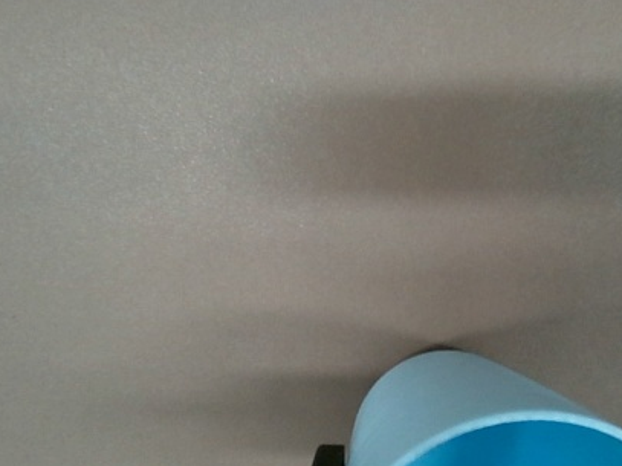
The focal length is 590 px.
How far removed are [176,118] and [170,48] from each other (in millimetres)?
20

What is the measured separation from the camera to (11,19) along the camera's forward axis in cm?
18.9

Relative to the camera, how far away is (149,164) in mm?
190

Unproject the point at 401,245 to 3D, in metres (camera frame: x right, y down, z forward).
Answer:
(0.028, 0.004, 0.182)

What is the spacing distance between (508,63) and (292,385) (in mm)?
121

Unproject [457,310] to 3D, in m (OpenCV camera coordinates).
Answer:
(0.047, 0.025, 0.183)

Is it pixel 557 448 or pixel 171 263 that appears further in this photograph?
pixel 171 263

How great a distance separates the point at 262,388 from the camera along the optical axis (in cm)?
19.5

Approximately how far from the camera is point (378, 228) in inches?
7.19

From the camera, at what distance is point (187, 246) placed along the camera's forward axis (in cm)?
19.2

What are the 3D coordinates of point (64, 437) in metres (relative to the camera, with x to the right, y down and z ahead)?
(-0.083, 0.070, 0.207)

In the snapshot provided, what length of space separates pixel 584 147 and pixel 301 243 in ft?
0.297

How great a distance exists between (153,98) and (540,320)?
0.449 feet

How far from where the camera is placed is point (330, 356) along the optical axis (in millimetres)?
191

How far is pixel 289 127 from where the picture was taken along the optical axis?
7.17 inches

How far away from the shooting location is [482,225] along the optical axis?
0.584 ft

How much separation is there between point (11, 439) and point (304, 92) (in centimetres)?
15.3

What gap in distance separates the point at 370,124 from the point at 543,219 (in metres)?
0.060

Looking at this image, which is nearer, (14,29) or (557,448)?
(557,448)

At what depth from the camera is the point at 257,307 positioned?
0.192 meters
